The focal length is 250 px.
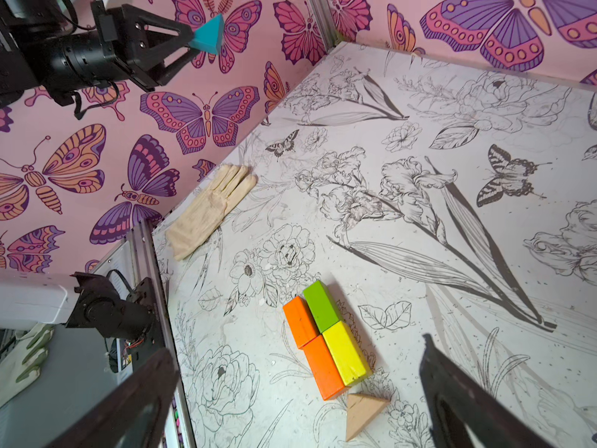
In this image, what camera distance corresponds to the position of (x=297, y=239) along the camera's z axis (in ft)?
1.464

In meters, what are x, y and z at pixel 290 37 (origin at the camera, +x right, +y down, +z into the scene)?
(-0.022, -0.471, 0.673)

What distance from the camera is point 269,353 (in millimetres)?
375

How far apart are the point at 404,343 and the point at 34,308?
0.505 meters

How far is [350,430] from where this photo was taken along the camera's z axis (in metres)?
0.268

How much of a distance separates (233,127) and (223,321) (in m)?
0.505

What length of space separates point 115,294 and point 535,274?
0.619 m

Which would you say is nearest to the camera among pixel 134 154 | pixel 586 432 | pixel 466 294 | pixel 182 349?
pixel 586 432

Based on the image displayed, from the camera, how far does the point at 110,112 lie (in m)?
0.556

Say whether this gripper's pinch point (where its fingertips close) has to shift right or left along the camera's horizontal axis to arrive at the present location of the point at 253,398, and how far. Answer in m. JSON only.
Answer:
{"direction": "left", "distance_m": 0.063}

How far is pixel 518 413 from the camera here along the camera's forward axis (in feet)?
0.792

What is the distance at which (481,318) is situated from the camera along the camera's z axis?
0.930 ft

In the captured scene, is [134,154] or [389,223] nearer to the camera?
[389,223]

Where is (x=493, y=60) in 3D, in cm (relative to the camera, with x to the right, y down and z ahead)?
(33.7, -26.3, 43.6)

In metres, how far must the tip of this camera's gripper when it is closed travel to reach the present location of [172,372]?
0.047

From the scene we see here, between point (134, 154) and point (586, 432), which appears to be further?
point (134, 154)

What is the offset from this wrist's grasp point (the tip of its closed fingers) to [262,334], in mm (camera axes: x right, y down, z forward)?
(-56, 111, 299)

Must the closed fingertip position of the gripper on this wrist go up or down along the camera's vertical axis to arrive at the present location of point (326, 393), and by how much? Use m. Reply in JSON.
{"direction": "down", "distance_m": 0.132}

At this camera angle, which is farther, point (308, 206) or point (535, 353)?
point (308, 206)

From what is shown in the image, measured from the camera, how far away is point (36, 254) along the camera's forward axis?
62.7 cm

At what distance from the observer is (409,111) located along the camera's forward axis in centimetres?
45.8

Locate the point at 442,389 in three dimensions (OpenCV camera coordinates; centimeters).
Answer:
(4.7, 5.0, 8.3)

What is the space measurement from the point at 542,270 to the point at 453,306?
0.096 meters

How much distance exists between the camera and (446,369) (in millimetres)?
82

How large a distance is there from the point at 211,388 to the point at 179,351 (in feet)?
0.334

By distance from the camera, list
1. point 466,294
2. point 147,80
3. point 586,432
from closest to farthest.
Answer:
point 586,432 → point 466,294 → point 147,80

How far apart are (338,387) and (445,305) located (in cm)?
15.4
